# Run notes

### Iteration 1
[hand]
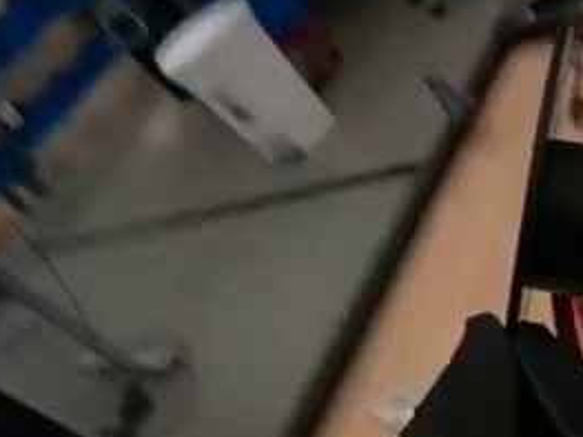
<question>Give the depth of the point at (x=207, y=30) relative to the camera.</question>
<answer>Approximately 2.78 metres</answer>
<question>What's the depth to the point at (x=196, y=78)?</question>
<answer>Approximately 2.81 metres</answer>
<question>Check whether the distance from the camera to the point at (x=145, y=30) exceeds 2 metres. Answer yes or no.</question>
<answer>Yes</answer>
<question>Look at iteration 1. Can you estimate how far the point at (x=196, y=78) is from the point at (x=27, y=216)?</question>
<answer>Approximately 2.37 metres</answer>

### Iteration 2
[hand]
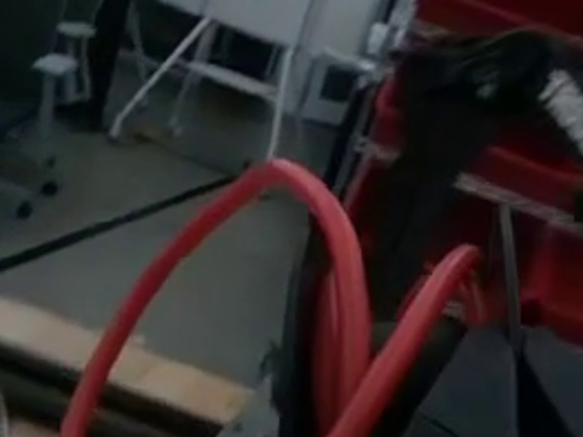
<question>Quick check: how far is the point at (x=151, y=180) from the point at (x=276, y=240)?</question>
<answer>Approximately 0.88 metres</answer>
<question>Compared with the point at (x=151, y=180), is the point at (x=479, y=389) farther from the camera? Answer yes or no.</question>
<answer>No</answer>
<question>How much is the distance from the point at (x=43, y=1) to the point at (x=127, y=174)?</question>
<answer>Approximately 1.37 metres</answer>
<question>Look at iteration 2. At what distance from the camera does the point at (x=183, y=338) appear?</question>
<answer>Approximately 2.64 metres</answer>
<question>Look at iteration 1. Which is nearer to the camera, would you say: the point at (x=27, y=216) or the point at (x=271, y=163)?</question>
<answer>The point at (x=271, y=163)</answer>
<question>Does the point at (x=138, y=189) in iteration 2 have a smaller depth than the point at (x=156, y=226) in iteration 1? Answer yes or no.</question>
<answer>No</answer>
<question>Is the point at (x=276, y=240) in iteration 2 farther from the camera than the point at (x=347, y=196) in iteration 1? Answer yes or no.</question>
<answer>Yes</answer>
